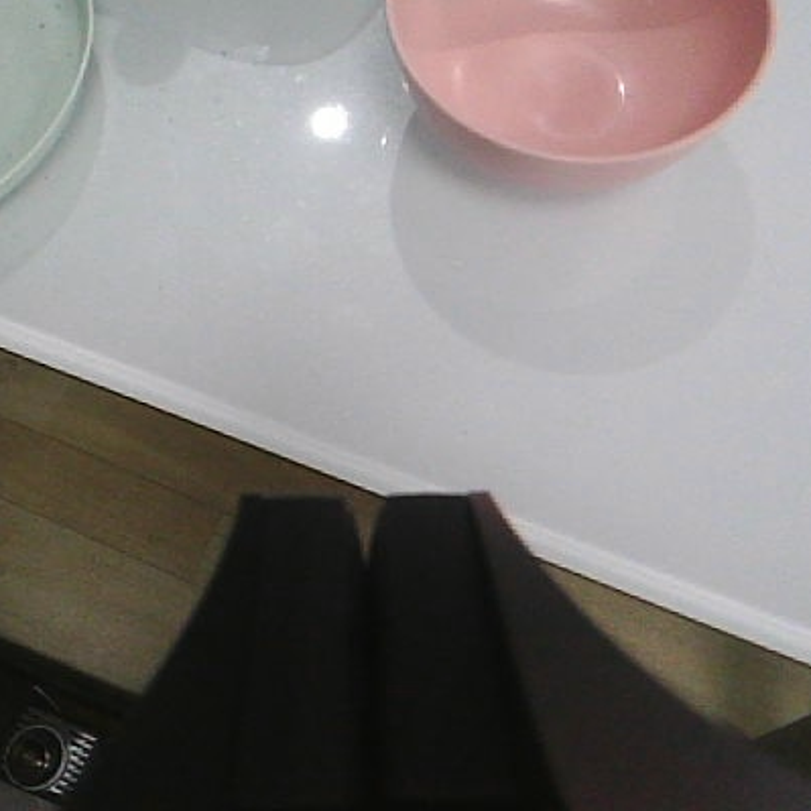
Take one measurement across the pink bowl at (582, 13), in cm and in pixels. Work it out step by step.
Real size ~ 13.7 cm
Edges: (387, 11), (771, 11)
Size in the image = 771 - 387 = 384 px
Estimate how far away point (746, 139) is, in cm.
39.5
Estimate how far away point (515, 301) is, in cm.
36.9
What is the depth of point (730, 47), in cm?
37.3
